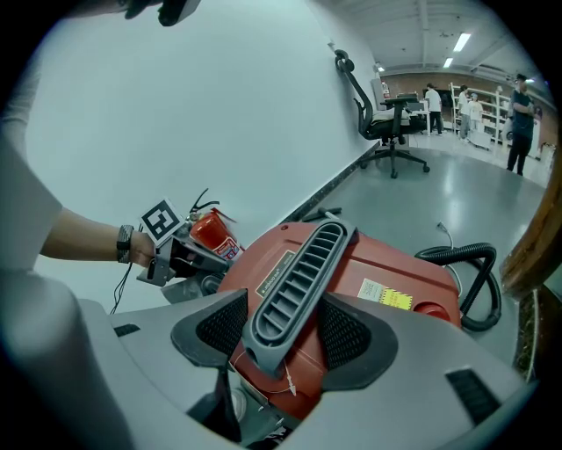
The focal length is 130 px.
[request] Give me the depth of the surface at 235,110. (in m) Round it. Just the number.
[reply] 0.46
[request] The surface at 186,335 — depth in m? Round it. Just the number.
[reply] 0.04
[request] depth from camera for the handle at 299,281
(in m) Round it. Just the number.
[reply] 0.10
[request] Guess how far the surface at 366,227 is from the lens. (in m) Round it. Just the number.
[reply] 0.67
